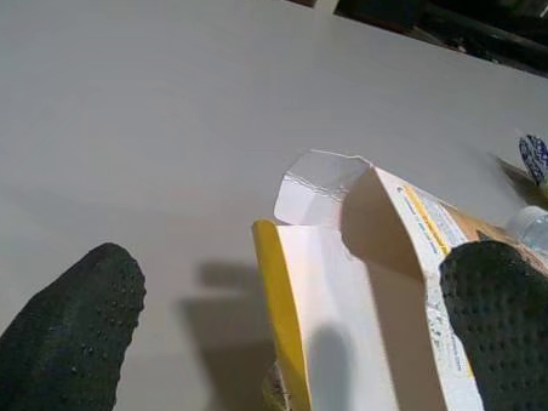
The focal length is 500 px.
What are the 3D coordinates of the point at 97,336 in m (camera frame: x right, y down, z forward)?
(-0.029, 0.021, 0.077)

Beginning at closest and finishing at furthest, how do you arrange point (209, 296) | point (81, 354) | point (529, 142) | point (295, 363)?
point (81, 354)
point (295, 363)
point (209, 296)
point (529, 142)

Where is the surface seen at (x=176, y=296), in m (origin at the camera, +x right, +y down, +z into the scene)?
(-0.035, 0.033, 0.176)

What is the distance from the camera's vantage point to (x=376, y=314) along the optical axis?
0.155m

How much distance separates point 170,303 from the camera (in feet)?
0.566

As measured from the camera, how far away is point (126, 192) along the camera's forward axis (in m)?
0.210

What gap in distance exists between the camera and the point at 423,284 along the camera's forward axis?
14.3cm

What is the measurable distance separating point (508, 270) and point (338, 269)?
0.074 m

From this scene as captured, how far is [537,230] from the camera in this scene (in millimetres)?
326

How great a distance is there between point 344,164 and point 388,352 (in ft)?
0.201

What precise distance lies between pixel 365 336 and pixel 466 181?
27.3cm

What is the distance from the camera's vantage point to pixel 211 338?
6.63 inches

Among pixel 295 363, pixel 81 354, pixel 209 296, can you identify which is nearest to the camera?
pixel 81 354

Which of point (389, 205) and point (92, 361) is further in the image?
point (389, 205)

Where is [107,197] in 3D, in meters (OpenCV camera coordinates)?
(-0.069, -0.004, 0.203)

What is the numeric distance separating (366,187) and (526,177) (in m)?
0.344

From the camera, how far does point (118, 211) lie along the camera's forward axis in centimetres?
19.8

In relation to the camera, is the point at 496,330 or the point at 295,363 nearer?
the point at 496,330

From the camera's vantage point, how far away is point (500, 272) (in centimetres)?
8.9

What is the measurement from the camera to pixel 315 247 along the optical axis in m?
0.159

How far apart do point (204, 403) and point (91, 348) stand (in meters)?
0.084

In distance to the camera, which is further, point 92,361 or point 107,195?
point 107,195

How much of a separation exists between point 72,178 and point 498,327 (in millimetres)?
174
